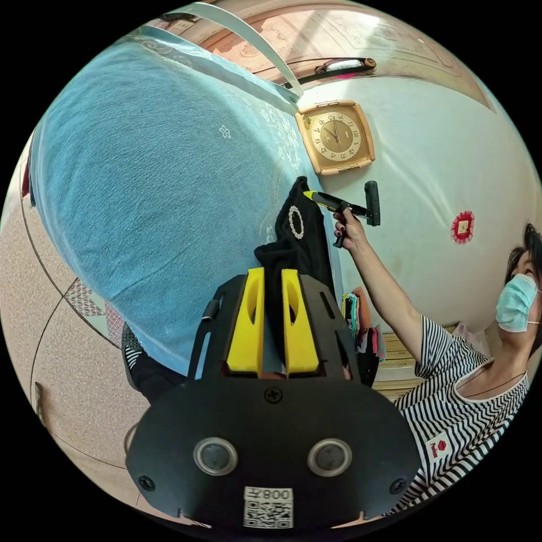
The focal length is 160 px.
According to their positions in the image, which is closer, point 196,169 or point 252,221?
point 196,169

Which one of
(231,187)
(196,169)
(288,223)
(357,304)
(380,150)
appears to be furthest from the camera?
(357,304)

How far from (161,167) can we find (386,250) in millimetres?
1610

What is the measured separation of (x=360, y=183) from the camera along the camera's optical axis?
3.093ft

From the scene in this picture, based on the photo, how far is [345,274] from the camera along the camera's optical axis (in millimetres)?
1592

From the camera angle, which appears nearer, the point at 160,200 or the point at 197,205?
the point at 160,200

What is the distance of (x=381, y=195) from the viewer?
932 mm

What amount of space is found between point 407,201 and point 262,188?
1264 mm

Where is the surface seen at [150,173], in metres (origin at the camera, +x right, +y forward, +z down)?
(-0.120, 0.107, -0.100)

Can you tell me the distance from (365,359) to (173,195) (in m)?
1.500

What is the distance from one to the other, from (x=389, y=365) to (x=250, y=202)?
107.36 inches

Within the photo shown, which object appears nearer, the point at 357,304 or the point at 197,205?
the point at 197,205

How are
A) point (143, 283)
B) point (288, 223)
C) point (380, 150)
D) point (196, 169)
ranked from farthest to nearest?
1. point (380, 150)
2. point (288, 223)
3. point (196, 169)
4. point (143, 283)

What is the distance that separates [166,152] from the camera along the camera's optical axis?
0.379 feet

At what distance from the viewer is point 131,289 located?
0.112m

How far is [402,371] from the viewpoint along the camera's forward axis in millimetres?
1628

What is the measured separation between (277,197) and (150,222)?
303 millimetres

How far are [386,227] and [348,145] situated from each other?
2.368 ft

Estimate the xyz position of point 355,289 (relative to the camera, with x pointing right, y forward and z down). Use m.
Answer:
(0.926, 1.664, 0.144)

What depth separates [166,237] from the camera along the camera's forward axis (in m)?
0.133

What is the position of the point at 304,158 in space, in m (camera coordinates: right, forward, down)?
(0.157, 0.682, -0.610)

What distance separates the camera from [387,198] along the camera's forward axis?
93.6 cm

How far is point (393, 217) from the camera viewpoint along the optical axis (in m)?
1.010
